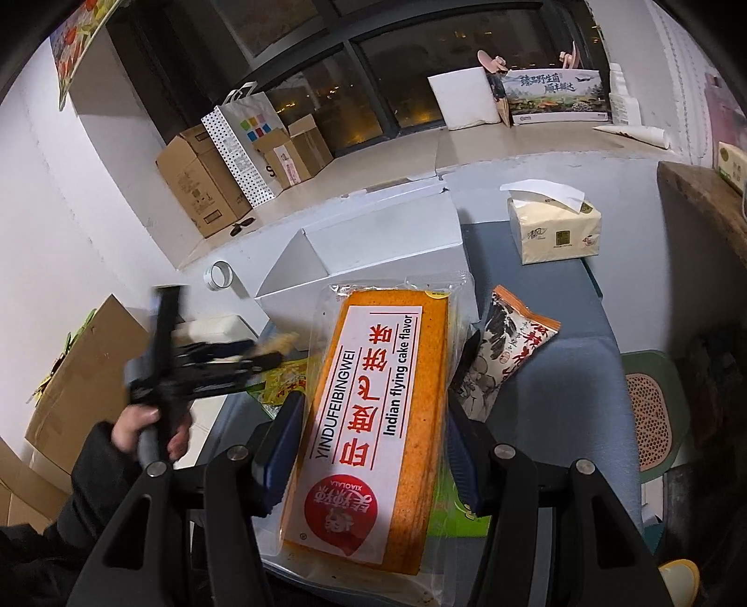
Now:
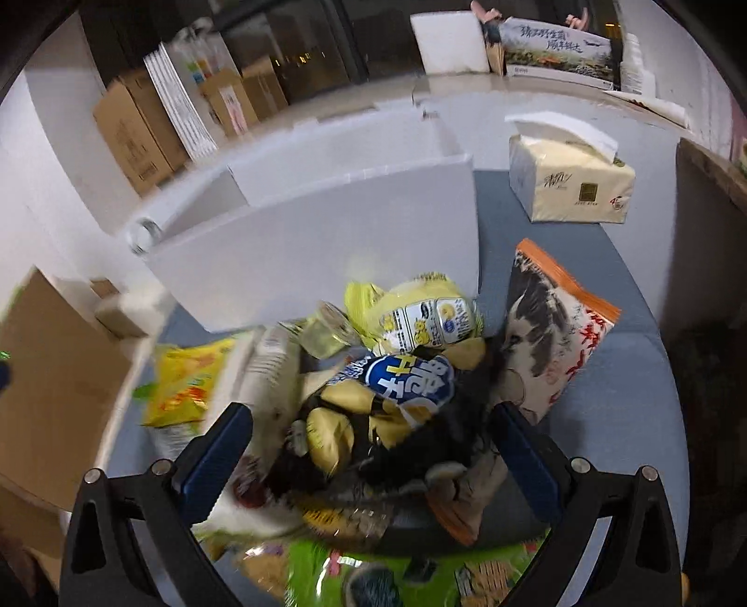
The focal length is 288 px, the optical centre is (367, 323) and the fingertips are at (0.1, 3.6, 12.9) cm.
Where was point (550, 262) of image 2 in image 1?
[512, 298]
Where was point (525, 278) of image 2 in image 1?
[495, 309]
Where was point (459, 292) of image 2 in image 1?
[460, 320]
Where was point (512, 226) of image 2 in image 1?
[508, 269]
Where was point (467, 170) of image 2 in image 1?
[461, 249]
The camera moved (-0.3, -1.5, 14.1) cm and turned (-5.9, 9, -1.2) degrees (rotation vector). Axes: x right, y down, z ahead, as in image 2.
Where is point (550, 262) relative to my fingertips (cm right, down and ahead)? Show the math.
In image 1: (512, 298)
Lens distortion: too large to triangulate
Depth ≈ 14.3 cm
Right of the camera ≈ 10.8 cm
Down from the camera ≈ -3.6 cm
From the fingertips = (right, down, depth) - fingertips = (10.8, -3.6, 14.3) - (0.1, 3.6, 12.9) = (10.7, -7.2, 1.4) cm
Would closing now pinch that exact spot? no
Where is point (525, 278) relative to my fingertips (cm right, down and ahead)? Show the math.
In image 1: (495, 309)
Lens distortion: noticeable, but triangulation still works here
With the camera's turn undone = (495, 309) rotated by (5.9, -9, 1.2) degrees = (445, 283)
Parallax in x = 445 - 525 = -80 px
Pixels from centre = 445 - 367 = 78 px
Depth = (focal length · move right - pixels from centre · move ahead) / parallax = (288 · (-0.3) - 78 · 14.1) / (-80) = (-86.4 - 1099.8) / (-80) = -1186.2 / (-80) = 14.8 cm
Right of the camera ≈ 9.2 cm
Down from the camera ≈ -2.6 cm
From the fingertips = (right, down, depth) - fingertips = (9.2, -2.6, 14.8) - (0.1, 3.6, 12.9) = (9.1, -6.2, 1.9) cm
Would closing now pinch that exact spot? no
